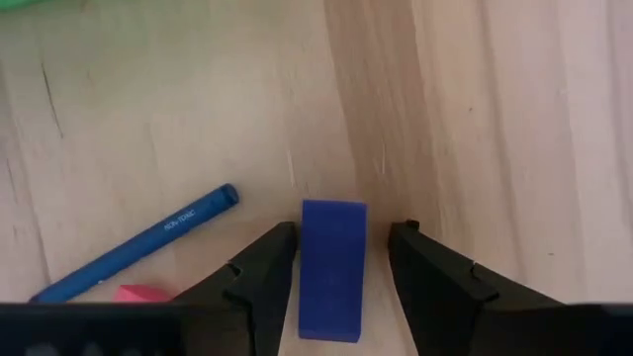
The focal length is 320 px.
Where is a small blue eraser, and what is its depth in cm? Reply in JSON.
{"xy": [334, 219], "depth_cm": 10.1}
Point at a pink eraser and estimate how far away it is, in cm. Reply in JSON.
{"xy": [133, 293], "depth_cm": 10.8}
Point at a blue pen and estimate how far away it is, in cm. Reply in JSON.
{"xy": [221, 199], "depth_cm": 10.4}
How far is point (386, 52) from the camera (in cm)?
10.4
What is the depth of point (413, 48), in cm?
10.4
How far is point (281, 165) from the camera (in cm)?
10.8
